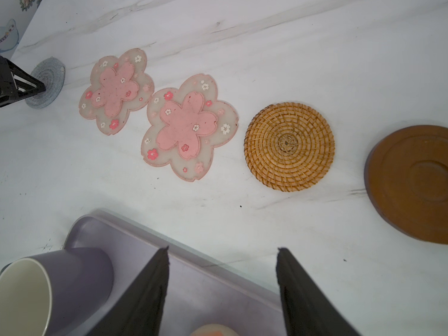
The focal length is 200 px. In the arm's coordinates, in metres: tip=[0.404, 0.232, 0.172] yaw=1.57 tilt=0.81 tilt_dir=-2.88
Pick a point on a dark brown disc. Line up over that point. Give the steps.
Dark brown disc: at (435, 183)
Spot straight below the gripper: (257, 236)
Error right in the image ≈ 0.180 m
Error up in the image ≈ 0.051 m
Image right, in the arm's axes = (cos(yaw), sin(yaw)) = (cos(1.57), sin(1.57)) = (0.001, 1.000)
Image up, in the arm's axes = (-sin(yaw), cos(yaw)) = (-1.000, 0.001)
Move = error right · image right + error up · image up = 0.180 · (0.001, 1.000) + 0.051 · (-1.000, 0.001) = (-0.051, 0.180) m
Goal = tip + move = (0.404, 0.232) + (-0.051, 0.180) = (0.353, 0.412) m
Length of the move = √((-0.051)² + 0.180²) = 0.187 m
Lined up already (within 0.02 m)? 0.187 ≥ 0.02, so no
